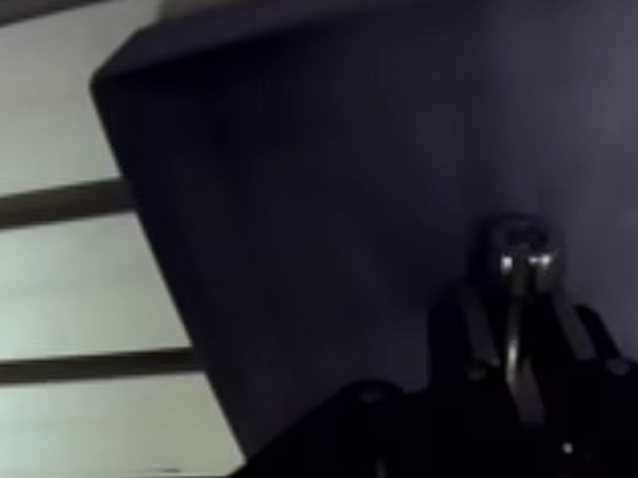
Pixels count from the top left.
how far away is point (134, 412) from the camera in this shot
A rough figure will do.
~21 centimetres.
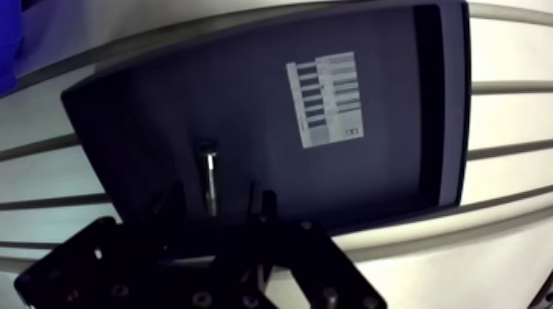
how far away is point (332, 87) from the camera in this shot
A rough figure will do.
~16 centimetres.
